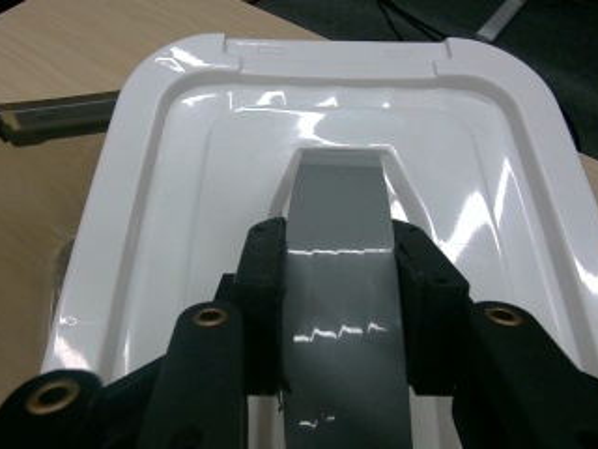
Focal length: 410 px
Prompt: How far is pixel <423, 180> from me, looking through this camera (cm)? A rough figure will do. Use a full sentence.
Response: The distance from the camera to pixel <423, 180> is 15 centimetres.

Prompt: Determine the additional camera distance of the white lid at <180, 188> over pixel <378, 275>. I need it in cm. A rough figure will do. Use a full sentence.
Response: The offset in depth of the white lid at <180, 188> relative to pixel <378, 275> is 6 centimetres.

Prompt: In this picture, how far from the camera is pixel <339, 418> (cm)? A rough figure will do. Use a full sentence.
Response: The range from the camera to pixel <339, 418> is 8 centimetres.

